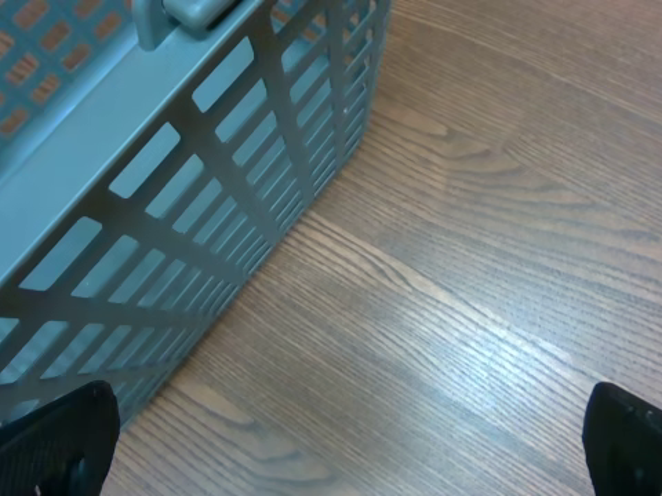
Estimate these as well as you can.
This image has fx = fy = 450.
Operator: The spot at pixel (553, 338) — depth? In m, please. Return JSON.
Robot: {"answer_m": 0.333}
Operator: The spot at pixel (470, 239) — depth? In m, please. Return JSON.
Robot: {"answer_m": 0.357}
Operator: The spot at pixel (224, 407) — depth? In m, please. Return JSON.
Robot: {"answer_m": 0.345}
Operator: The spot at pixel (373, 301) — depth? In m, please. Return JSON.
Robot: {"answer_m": 0.353}
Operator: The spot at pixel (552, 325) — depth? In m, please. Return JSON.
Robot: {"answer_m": 0.335}
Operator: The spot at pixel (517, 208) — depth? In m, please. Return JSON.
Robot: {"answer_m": 0.359}
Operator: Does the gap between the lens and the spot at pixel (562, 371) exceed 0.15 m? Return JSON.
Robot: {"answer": true}
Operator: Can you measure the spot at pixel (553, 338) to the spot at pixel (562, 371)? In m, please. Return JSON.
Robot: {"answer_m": 0.025}
